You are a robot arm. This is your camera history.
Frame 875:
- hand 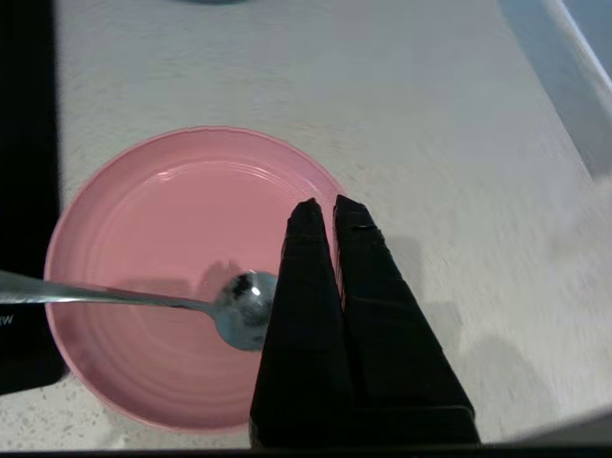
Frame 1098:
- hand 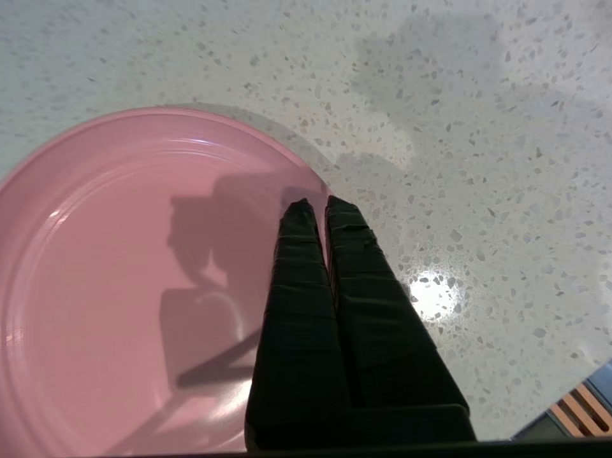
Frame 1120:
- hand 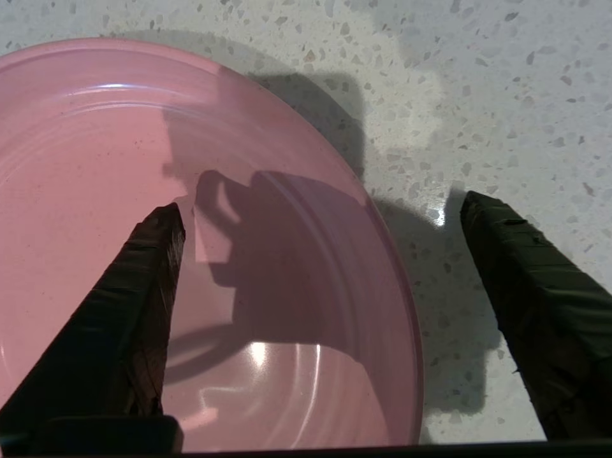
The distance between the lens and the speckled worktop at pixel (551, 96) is 13.4 centimeters.
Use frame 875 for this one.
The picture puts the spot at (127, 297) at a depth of 25.6 centimeters.
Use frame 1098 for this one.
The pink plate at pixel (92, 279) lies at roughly 19.0 centimeters from the camera.
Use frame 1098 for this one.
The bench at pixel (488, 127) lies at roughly 20.1 centimeters from the camera.
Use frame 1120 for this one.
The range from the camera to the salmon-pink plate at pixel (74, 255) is 14.8 centimeters.
